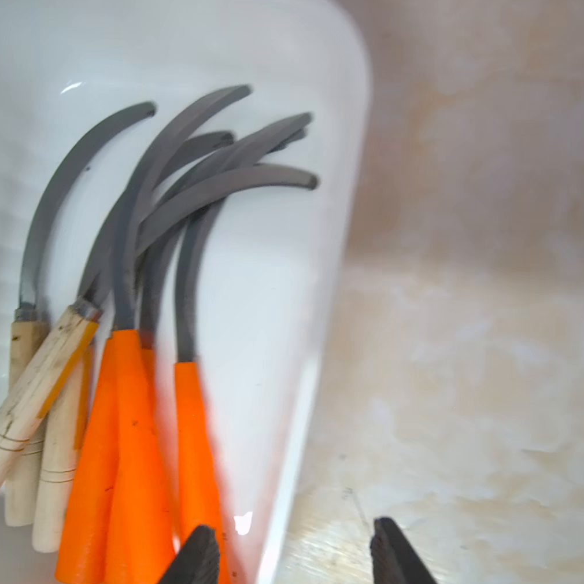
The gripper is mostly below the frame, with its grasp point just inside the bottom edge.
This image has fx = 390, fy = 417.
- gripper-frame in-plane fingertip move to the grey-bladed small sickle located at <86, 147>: Left by 5.8 inches, then up by 2.8 inches
